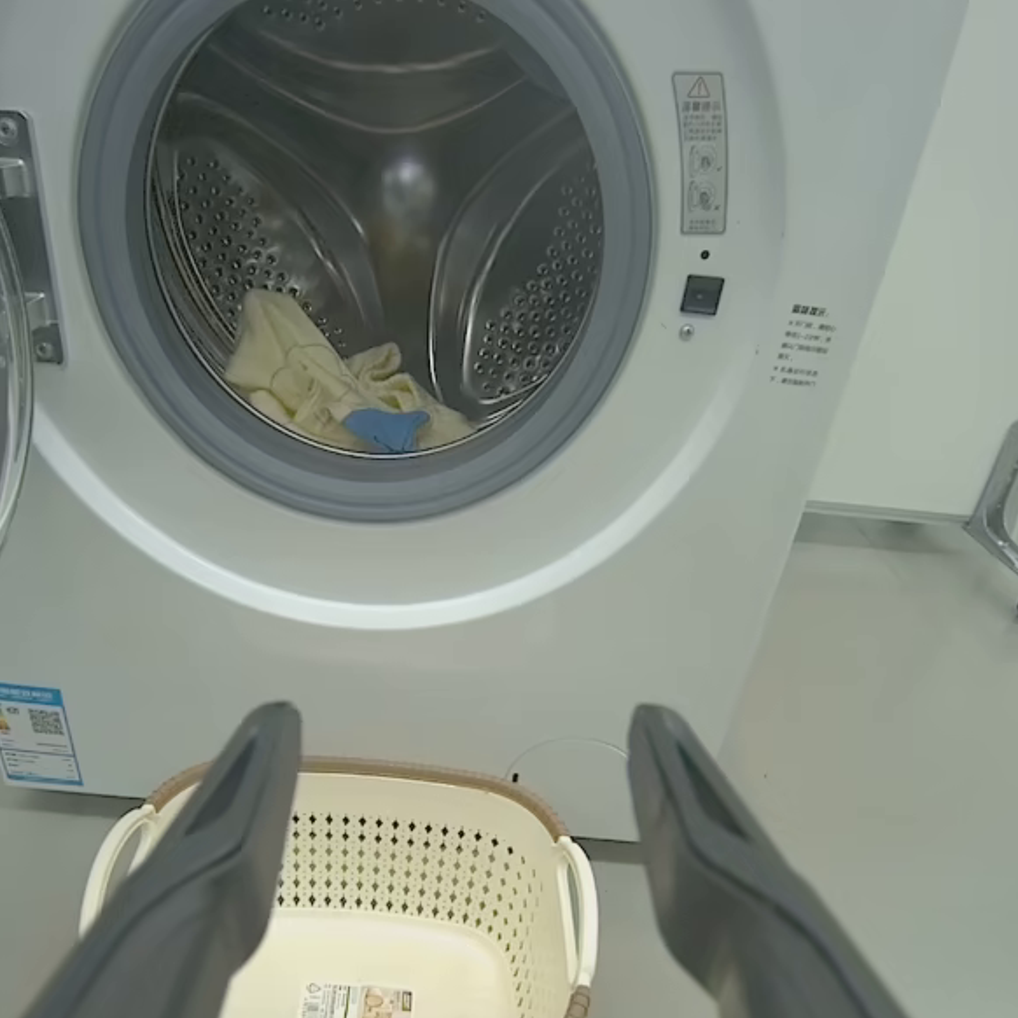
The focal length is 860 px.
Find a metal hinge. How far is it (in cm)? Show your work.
Location: (11, 158)
Opposite edges: (1, 111), (38, 360)
Size in pixels = √((38 − 1)² + (360 − 111)²) = 252 px
Real size ≈ 13.8 cm
Distance = focal length × real size ÷ size in pixels = 860 × 13.8 ÷ 252 = 47.1 cm
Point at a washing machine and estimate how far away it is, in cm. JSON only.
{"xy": [445, 198], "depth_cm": 76.7}
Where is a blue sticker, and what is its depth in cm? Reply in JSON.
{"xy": [25, 714], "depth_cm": 68.3}
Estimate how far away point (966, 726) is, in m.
0.968
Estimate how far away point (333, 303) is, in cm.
77.7
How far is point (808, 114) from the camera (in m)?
0.434
